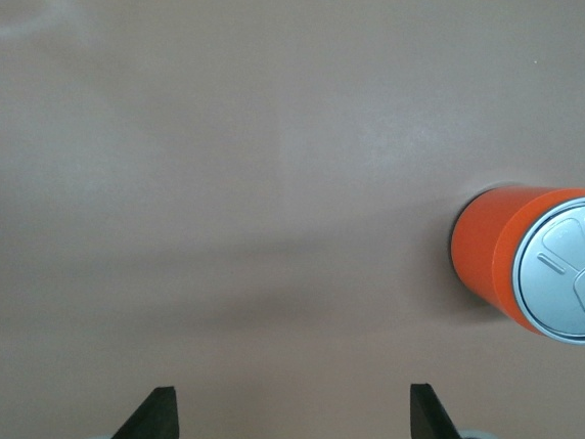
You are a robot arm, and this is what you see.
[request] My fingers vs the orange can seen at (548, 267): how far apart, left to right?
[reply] Close to 0.259 m to the right.
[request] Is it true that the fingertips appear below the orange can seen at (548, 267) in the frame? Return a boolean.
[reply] True.
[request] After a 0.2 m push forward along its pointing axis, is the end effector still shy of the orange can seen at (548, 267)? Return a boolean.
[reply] True
